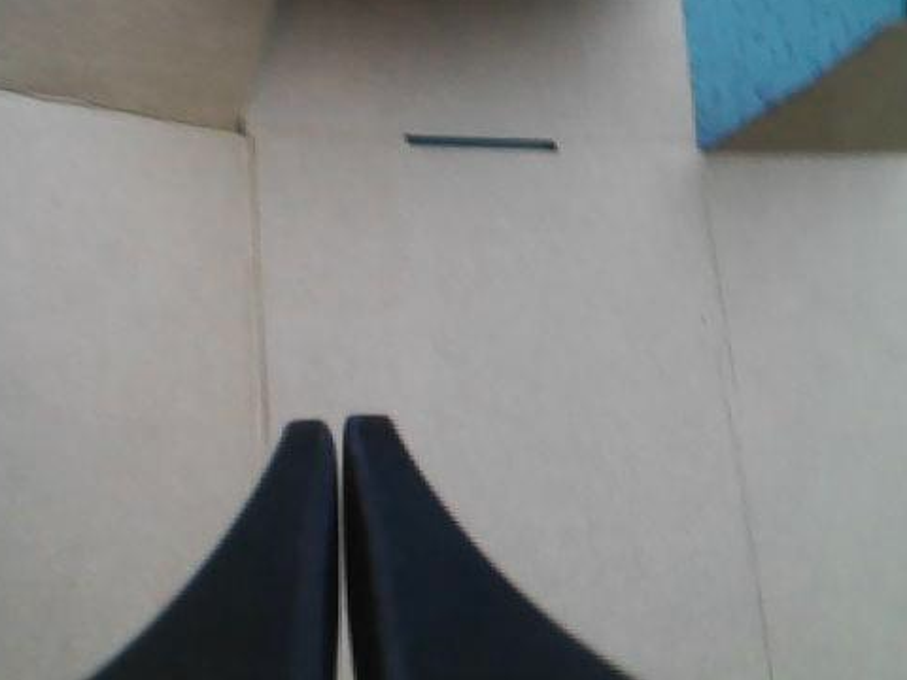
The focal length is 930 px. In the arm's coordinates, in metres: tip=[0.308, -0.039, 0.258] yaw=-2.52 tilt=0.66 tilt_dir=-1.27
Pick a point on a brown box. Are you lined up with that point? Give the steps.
Brown box: pixel (490, 327)
Spot straight below the gripper: (191, 493)
Offset right in the picture: about 0.114 m
Offset up in the picture: about 0.058 m
Picture right, in the arm's axes = (cos(yaw), sin(yaw)) = (cos(-2.52), sin(-2.52)) = (-0.813, -0.582)
Picture up, in the arm's axes = (-sin(yaw), cos(yaw)) = (0.582, -0.813)
Move = offset right * picture right + offset up * picture up = 0.114 * (-0.813, -0.582) + 0.058 * (0.582, -0.813) = (-0.059, -0.114) m
Goal = tip + move = (0.308, -0.039) + (-0.059, -0.114) = (0.249, -0.153) m
Distance to move = sqrt((-0.059)^2 + (-0.114)^2) = 0.128 m
Lined up (within 0.02 m)? 0.128 >= 0.02, so no
